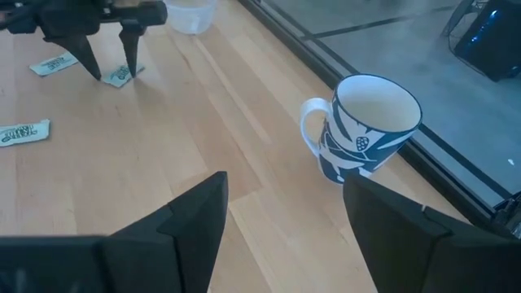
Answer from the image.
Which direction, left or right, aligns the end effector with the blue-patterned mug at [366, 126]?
Right

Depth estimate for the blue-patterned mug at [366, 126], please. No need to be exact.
23 cm

